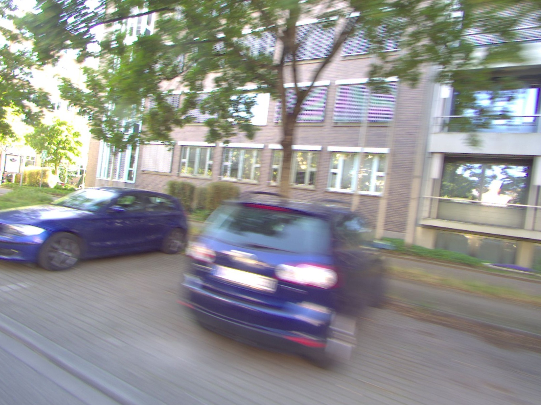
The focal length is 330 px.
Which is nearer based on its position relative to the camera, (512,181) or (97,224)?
(97,224)

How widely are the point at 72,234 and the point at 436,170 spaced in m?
14.5

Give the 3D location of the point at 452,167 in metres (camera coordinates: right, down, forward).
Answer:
(8.65, -1.62, 15.93)

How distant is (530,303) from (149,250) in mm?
7581

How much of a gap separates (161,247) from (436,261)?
8450 mm

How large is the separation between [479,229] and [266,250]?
14.2 metres

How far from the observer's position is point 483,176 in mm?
15261

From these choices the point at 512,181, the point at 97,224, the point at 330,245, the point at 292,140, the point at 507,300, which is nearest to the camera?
the point at 330,245

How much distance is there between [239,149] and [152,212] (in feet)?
46.6

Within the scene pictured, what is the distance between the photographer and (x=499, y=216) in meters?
14.9

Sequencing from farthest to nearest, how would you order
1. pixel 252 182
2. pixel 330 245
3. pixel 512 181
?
pixel 252 182 → pixel 512 181 → pixel 330 245

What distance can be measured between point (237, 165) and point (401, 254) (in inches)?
509

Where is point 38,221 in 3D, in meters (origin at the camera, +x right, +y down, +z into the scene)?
(-3.62, 0.29, 5.19)

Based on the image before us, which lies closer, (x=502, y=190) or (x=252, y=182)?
(x=502, y=190)

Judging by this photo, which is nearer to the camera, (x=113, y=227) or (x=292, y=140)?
(x=113, y=227)

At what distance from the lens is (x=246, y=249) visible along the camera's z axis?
3096 mm

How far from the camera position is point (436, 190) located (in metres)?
16.1

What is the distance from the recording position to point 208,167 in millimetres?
22889

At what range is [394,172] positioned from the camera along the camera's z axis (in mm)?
16888

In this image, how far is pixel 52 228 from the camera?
520cm

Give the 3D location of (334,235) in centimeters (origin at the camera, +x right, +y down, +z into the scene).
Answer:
(61, 30, 319)

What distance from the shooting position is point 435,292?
259 inches

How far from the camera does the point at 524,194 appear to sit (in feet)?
50.0
